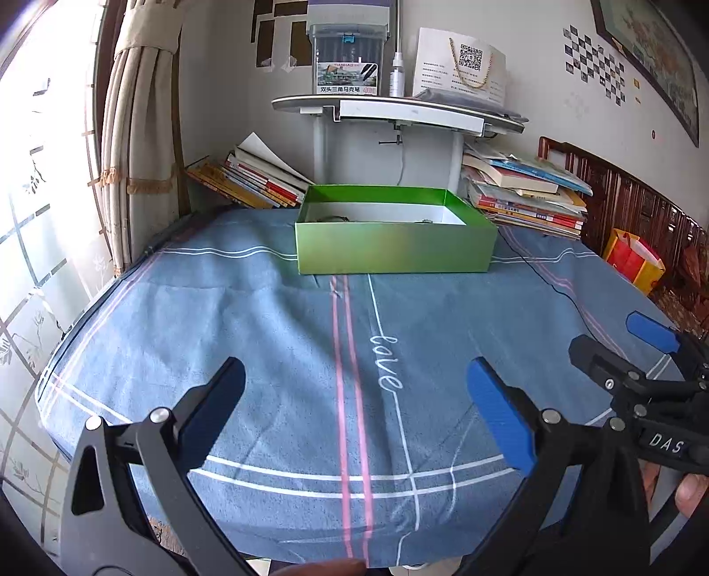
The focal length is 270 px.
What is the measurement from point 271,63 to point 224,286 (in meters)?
0.592

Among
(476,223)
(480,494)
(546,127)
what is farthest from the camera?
(546,127)

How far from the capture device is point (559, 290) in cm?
33.1

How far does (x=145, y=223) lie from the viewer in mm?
372

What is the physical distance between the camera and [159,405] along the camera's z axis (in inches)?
6.80

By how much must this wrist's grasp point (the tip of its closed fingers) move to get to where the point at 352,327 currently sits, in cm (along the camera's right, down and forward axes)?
(-0.2, 1.2, 14.4)

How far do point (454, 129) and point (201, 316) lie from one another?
1.613 feet

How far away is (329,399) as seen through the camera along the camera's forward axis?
0.657ft

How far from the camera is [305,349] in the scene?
0.244 m

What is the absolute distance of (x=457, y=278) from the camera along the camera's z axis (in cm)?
36.0

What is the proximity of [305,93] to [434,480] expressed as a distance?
2.494 ft

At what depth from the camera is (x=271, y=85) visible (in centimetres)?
53.9

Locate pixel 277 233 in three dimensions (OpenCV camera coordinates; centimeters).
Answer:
(-13.6, -8.5, 46.6)

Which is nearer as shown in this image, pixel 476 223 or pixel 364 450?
pixel 364 450

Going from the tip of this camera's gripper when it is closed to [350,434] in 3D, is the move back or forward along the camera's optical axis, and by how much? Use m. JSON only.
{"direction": "forward", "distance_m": 0.044}

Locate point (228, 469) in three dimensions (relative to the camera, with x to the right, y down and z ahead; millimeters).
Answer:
(-87, 130, 141)

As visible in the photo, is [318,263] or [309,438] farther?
[318,263]

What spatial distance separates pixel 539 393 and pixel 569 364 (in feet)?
0.224

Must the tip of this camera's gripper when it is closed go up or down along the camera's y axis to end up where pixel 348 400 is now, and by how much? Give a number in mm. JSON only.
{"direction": "down", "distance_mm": 59}

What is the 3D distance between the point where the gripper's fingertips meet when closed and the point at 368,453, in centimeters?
9.1

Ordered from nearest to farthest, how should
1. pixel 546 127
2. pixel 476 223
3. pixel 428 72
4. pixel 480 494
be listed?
1. pixel 480 494
2. pixel 476 223
3. pixel 428 72
4. pixel 546 127

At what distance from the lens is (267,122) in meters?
0.593

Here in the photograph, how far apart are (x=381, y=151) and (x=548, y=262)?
48.8 cm

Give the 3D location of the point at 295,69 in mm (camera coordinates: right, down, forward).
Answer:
(-148, -536, 523)

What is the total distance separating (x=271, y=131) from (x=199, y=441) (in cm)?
71.8

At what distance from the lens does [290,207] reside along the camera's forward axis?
56.9 centimetres
